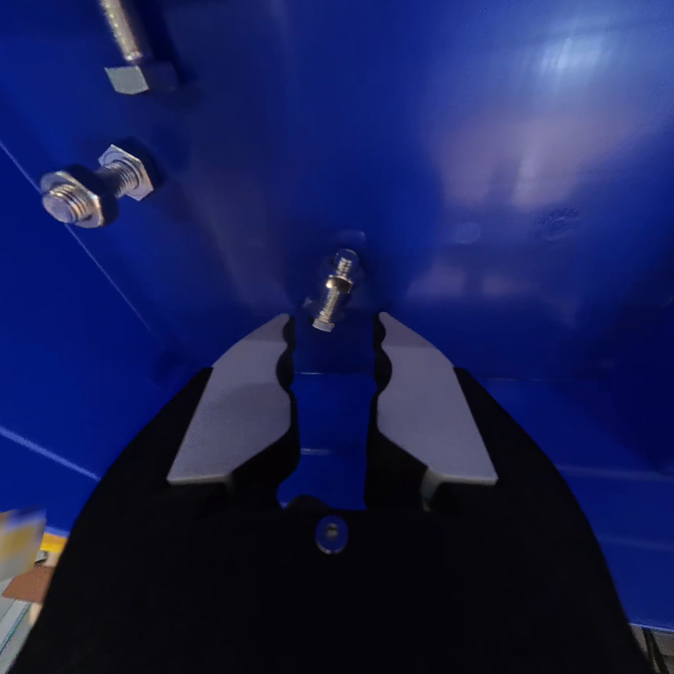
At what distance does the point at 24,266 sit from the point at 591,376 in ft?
0.904

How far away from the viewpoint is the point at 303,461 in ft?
0.496

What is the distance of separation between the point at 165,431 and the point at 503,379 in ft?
0.561

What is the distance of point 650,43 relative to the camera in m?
0.070

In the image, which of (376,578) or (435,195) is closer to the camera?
(376,578)

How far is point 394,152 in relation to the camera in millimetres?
94

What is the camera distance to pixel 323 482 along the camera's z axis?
14.3 cm

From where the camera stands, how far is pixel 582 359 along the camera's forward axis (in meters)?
0.148

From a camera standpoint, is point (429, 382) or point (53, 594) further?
point (429, 382)

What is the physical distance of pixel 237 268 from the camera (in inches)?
5.31

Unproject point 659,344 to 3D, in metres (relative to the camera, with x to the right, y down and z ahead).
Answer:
(0.143, 0.003, 0.125)

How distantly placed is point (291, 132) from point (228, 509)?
0.111m

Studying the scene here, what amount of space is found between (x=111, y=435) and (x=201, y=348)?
6.5 centimetres

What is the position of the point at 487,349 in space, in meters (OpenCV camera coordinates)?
(0.081, 0.007, 0.152)

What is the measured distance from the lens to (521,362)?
0.156 m

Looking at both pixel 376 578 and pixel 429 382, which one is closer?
pixel 376 578

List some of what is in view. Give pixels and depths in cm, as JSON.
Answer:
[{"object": "long bare bolt", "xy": [126, 54], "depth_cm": 7.5}, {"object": "blue plastic bin", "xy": [456, 153], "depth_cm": 9.2}, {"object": "small silver bolt", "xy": [333, 292], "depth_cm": 12.1}, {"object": "larger steel bolt", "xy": [120, 175], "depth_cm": 9.6}, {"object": "hex nut", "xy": [94, 202], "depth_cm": 8.4}]

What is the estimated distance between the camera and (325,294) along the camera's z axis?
0.407 ft
